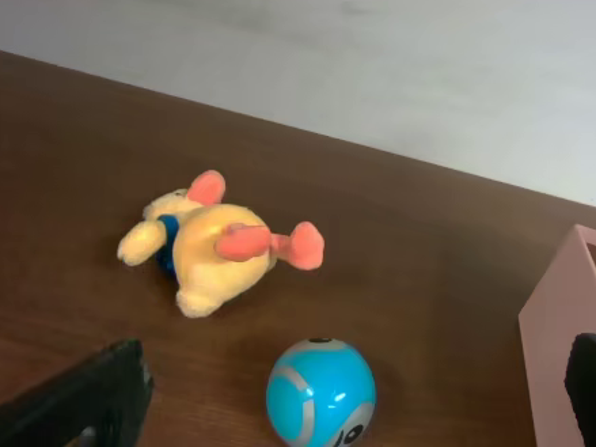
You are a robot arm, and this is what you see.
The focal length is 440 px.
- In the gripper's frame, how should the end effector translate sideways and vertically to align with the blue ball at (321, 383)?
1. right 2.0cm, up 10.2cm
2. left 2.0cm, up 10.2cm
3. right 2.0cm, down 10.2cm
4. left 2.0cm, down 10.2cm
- 4.
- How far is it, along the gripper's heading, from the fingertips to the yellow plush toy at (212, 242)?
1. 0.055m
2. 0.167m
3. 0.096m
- 2.
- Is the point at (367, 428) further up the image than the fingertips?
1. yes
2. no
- 2.
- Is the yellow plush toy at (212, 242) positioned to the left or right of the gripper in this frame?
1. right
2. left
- 2.
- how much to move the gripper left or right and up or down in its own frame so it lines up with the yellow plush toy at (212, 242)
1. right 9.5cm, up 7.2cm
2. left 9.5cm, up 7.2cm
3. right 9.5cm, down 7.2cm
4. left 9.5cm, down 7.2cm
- 4.
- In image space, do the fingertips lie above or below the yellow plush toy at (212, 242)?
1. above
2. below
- 2.
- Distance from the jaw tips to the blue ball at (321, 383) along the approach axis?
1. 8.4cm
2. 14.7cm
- 1.
